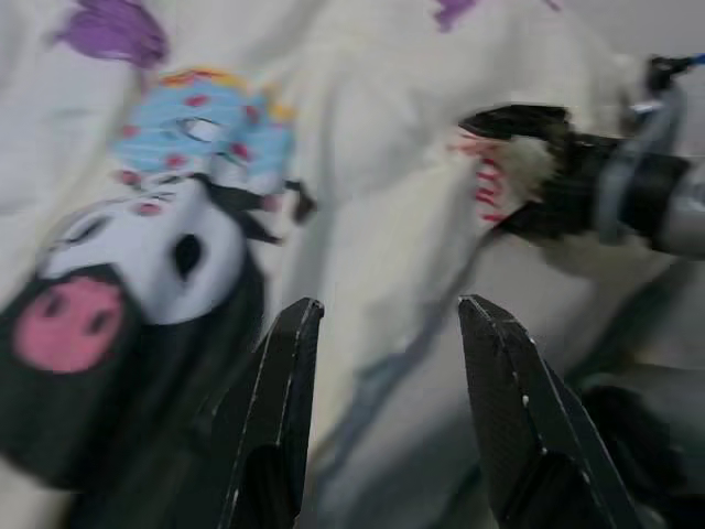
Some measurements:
(1) I'm checking: point (514, 44) further than 200 millimeters from the camera? Return a boolean.
Solution: True
(2) What is the distance between point (456, 83) and point (657, 168), measured point to point? Report lengths in millimeters. Digits only.
Solution: 158
(3) I'm wondering how far point (514, 44) is from point (476, 41). Report lengths in millimeters. Digits only.
Solution: 31
(4) depth of point (476, 41)
Report lengths in millimeters. Digits only.
Solution: 375
(5) In terms of distance from the camera, does point (657, 168) exceed point (64, 21)? Return a boolean.
Solution: False
(6) Measure the straight-line distance from point (64, 21) to point (119, 114). Report lengths in millimeters. Digits only.
Solution: 149
